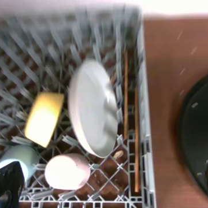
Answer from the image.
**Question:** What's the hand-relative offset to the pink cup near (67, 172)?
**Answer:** 8.4 cm to the left / 18.2 cm down / 17.4 cm forward

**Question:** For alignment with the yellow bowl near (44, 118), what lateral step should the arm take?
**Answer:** 14.1 cm to the left

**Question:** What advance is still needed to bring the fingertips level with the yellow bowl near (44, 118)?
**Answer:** ~24.9 cm

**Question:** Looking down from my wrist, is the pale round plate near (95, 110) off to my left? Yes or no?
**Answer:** Yes

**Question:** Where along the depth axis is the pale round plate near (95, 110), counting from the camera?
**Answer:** ~38.6 cm

